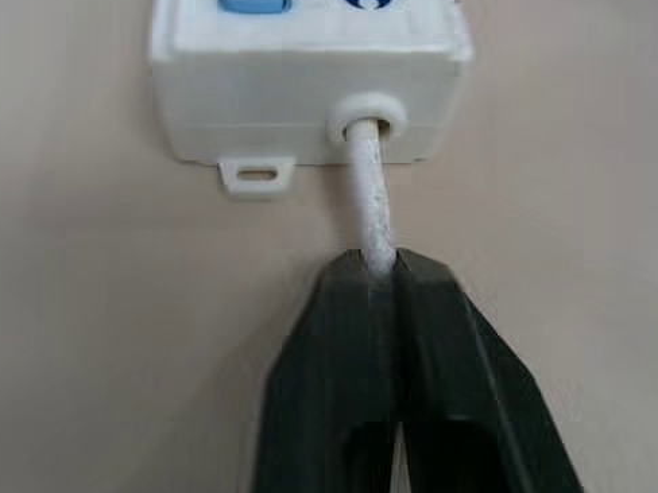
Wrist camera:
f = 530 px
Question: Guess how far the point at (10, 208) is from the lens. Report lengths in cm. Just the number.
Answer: 10.8

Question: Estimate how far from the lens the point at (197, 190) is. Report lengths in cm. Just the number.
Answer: 11.4

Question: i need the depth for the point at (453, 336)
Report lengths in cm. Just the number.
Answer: 6.8

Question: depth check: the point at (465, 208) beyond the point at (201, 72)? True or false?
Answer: True

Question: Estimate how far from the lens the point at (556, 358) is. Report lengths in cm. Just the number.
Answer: 10.1

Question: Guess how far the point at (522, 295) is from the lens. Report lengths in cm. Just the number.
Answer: 10.6

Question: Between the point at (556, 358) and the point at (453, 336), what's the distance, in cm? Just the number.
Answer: 4.4

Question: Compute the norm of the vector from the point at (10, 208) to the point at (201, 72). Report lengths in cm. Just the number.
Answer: 5.1

